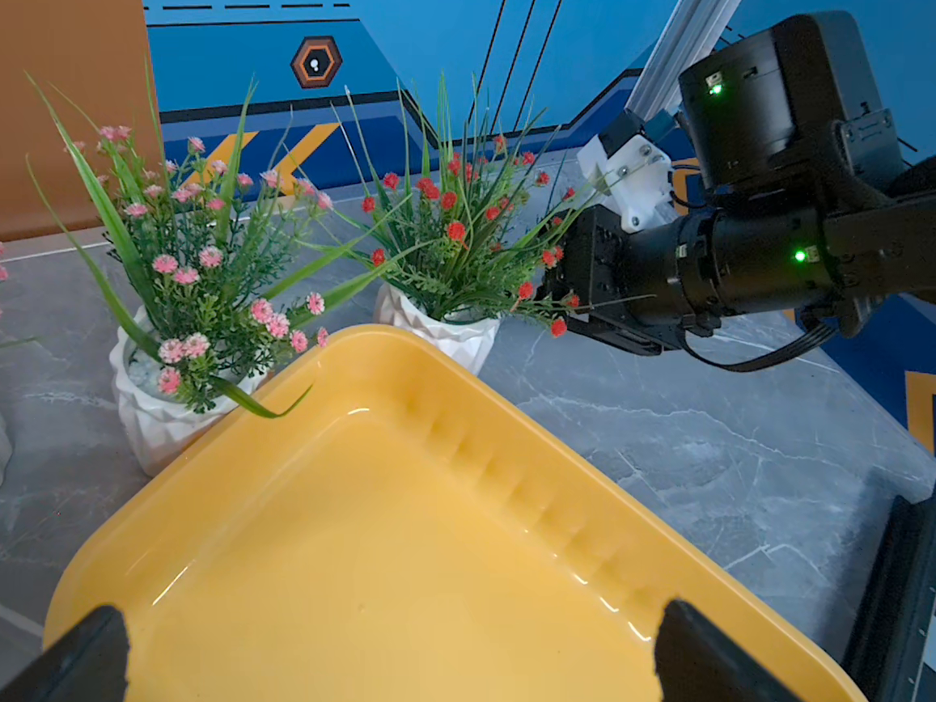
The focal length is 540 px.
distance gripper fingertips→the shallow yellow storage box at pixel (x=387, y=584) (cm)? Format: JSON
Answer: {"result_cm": 25.0}
